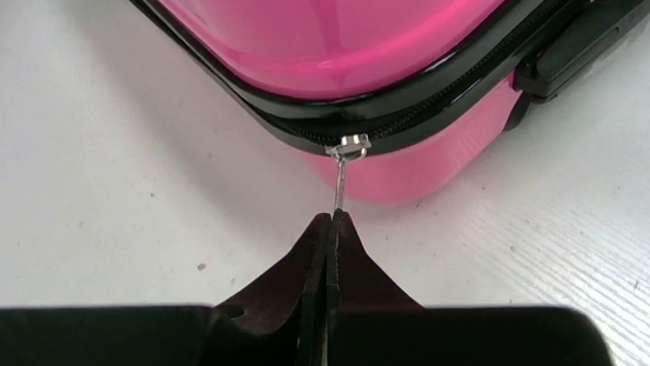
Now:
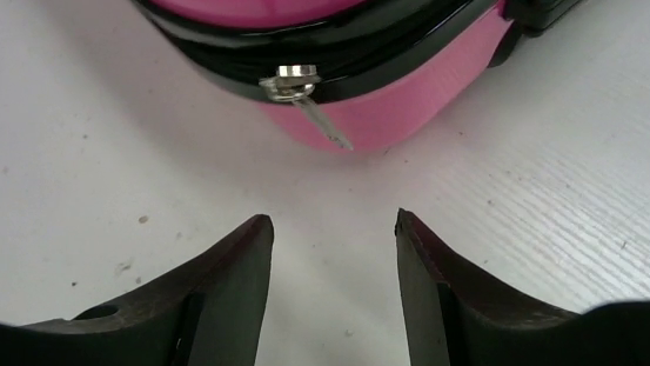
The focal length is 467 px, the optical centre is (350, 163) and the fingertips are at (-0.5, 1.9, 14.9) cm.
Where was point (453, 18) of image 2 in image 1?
[472, 89]
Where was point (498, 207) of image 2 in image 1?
[520, 252]
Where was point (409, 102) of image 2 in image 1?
[437, 159]
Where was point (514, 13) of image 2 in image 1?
[522, 85]
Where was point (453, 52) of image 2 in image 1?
[473, 117]
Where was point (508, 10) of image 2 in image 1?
[517, 82]
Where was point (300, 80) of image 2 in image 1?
[357, 146]
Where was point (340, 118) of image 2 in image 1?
[382, 169]
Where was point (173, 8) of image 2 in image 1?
[258, 83]
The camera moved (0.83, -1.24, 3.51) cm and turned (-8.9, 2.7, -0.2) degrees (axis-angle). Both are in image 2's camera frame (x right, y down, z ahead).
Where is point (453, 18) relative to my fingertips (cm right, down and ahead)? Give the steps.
Match in image 1: (472, 89)
Lens distortion: small
Corrected for the turn = (472, 89) rotated by (8.9, -2.7, 0.2) degrees = (453, 14)
Disparity in y = 14 − 18 = -4 px, too small to triangulate
Estimated depth ≈ 13.4 cm
Right of the camera = (x − centre x) × depth / focal length = (453 − 350) × 13.4 / 467 = 3.0 cm
Down from the camera = (y − centre y) × depth / focal length = (18 − 163) × 13.4 / 467 = -4.2 cm
Offset = (right, down, depth) − fingertips = (3.0, -4.2, 13.4) − (-0.5, 1.9, 14.9) = (3.5, -6.1, -1.5) cm
Between the fingers? no
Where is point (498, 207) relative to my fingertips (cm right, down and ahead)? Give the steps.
Match in image 1: (520, 252)
Lens distortion: small
Corrected for the turn = (520, 252) rotated by (8.9, -2.7, 0.2) degrees = (493, 178)
Disparity in y = 178 − 207 = -29 px
Pixels from centre = 178 − 163 = 15 px
Depth = (focal length × move down − pixels from centre × move ahead) / disparity = (467 × (-1.24) − 15 × 3.51) / (-29) = (-579.08 − 52.65) / (-29) = -631.73 / (-29) = 21.8 cm
Right of the camera = (x − centre x) × depth / focal length = (498 − 350) × 21.8 / 467 = 6.9 cm
Down from the camera = (y − centre y) × depth / focal length = (207 − 163) × 21.8 / 467 = 2.1 cm
Offset = (right, down, depth) − fingertips = (6.9, 2.1, 21.8) − (-0.5, 1.9, 14.9) = (7.4, 0.2, 6.9) cm
Between the fingers? no
